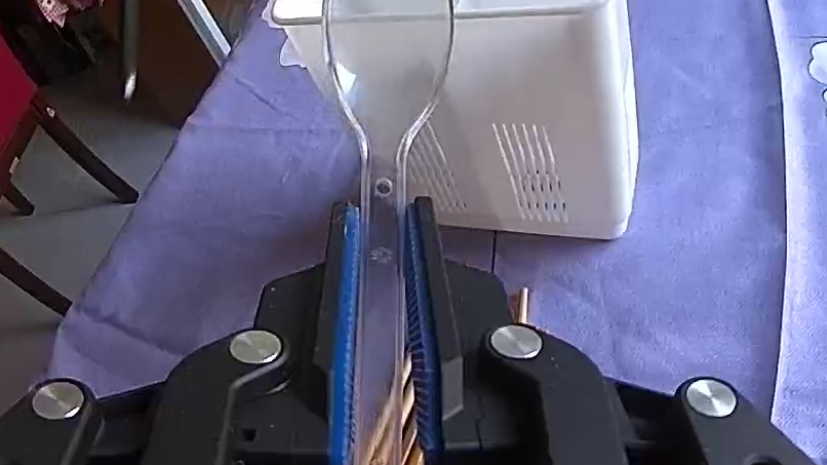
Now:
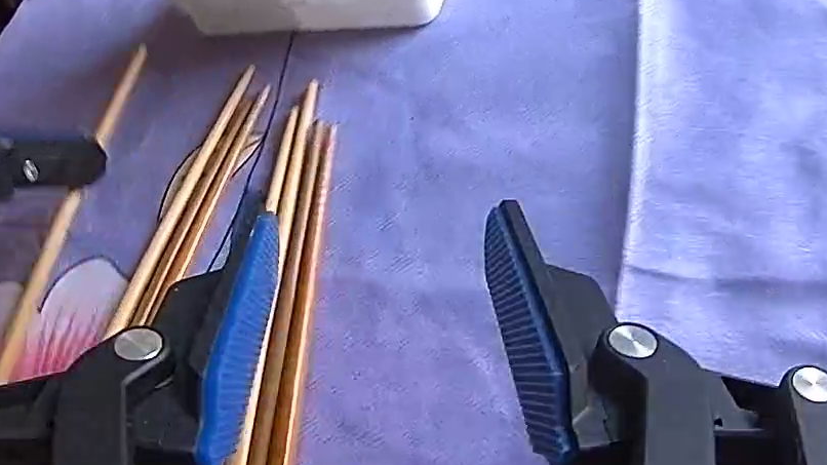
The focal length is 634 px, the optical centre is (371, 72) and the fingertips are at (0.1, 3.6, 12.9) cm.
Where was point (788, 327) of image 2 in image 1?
out of view
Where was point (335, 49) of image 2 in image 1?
[537, 256]
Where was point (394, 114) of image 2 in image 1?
[594, 325]
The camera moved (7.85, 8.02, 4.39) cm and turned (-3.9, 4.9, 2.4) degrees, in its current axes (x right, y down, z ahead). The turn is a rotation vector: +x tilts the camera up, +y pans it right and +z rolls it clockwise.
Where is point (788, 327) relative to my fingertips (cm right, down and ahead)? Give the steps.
In image 1: out of view, so can't triangulate
Estimated depth ~ 13.8 cm
Right of the camera ~ 11.6 cm
Down from the camera ~ 7.1 cm
Offset = (right, down, depth) - fingertips = (11.6, 7.1, 13.8) - (0.1, 3.6, 12.9) = (11.5, 3.5, 0.9) cm
Between the fingers? no
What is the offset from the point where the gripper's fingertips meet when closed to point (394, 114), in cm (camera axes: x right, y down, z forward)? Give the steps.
In image 1: (594, 325)
Lens distortion: too large to triangulate
Estimated depth ~ 24.2 cm
Right of the camera = (x - centre x) * depth / focal length = (394 - 371) * 24.2 / 634 = 0.9 cm
Down from the camera = (y - centre y) * depth / focal length = (114 - 72) * 24.2 / 634 = 1.6 cm
Offset = (right, down, depth) - fingertips = (0.9, 1.6, 24.2) - (0.1, 3.6, 12.9) = (0.8, -2.0, 11.3) cm
Between the fingers? no
